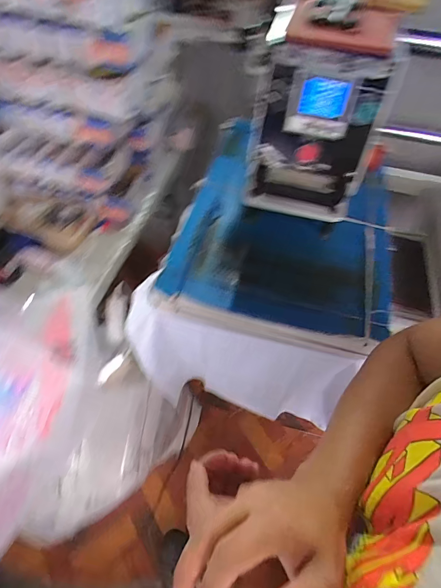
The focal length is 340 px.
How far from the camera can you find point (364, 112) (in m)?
0.42

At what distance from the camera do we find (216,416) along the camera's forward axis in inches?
53.54

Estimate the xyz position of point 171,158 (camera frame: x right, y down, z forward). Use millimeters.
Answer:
(-174, -476, 1190)

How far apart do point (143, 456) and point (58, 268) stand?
508mm

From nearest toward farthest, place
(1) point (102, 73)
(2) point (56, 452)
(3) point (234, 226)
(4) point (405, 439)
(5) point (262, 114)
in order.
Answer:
(4) point (405, 439)
(5) point (262, 114)
(3) point (234, 226)
(1) point (102, 73)
(2) point (56, 452)

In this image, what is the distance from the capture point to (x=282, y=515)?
24.1 centimetres

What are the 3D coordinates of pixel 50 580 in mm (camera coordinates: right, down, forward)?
(-515, 869, 1026)

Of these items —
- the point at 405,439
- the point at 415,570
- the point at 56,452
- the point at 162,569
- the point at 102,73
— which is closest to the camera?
the point at 415,570

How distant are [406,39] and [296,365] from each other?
0.63m

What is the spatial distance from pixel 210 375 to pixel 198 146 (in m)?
0.83

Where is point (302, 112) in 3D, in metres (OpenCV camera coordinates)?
(0.106, -0.234, 0.437)

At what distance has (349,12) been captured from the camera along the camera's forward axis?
0.42 m

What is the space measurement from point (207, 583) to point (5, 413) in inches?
21.79

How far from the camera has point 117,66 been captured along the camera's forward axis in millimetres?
775

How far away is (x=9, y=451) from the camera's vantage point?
614mm

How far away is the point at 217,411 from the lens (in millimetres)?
1376

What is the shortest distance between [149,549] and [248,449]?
0.46 m

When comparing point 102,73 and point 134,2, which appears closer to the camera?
point 134,2

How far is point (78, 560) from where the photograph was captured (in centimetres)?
107.9

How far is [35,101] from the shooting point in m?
0.82

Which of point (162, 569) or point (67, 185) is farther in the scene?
point (162, 569)

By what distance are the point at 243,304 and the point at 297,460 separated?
972 millimetres

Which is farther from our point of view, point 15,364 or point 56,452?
point 56,452
